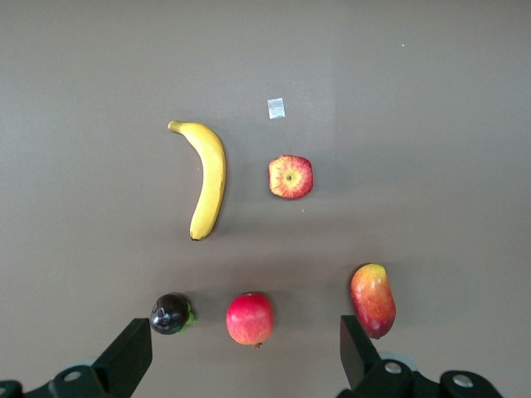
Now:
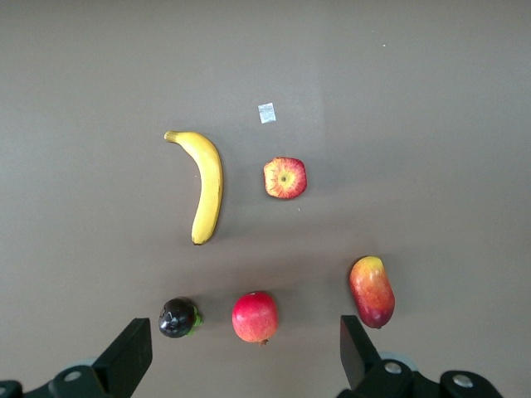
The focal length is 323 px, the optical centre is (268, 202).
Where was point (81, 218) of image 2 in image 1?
[78, 205]
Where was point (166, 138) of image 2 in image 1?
[170, 127]
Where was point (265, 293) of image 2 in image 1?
[262, 295]
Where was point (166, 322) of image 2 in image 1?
[158, 317]
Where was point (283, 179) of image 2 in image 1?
[288, 178]
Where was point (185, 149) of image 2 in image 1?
[189, 140]
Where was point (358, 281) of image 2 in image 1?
[359, 289]
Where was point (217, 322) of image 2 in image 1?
[211, 321]
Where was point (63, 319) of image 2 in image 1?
[53, 308]
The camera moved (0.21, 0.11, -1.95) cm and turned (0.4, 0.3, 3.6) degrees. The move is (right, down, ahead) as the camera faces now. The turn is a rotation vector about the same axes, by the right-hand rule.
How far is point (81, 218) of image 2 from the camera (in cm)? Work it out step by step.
Same point in image 1: (78, 205)
Lens distortion: small
Corrected for the turn = (78, 205) rotated by (-0.4, -0.3, -3.6) degrees = (76, 219)
Parallax in x = 76 − 81 = -5 px, too small to triangulate
Estimated depth ≈ 54.9 cm
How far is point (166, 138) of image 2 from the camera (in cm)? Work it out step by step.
Same point in image 1: (170, 127)
Lens distortion: small
Corrected for the turn = (170, 127) rotated by (-0.4, -0.3, -3.6) degrees = (164, 136)
Parallax in x = 164 − 166 = -2 px, too small to triangulate
Estimated depth ≈ 51.7 cm
